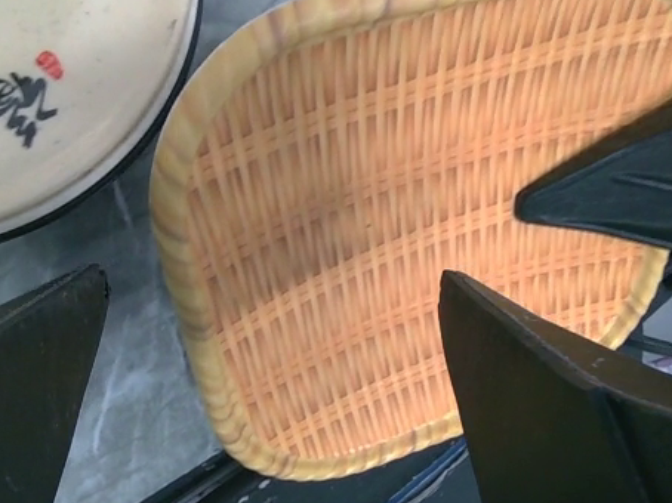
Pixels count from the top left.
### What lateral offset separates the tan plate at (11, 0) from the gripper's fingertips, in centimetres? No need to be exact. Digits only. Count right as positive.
-7

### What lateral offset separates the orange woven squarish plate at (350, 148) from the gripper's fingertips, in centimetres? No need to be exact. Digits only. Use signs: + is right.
2

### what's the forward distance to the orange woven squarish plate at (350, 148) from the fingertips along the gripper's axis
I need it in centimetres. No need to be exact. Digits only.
5

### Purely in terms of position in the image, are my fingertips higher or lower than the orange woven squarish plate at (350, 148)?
lower

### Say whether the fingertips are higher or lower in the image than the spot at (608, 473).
higher

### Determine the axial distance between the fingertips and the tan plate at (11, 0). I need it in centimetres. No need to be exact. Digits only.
5

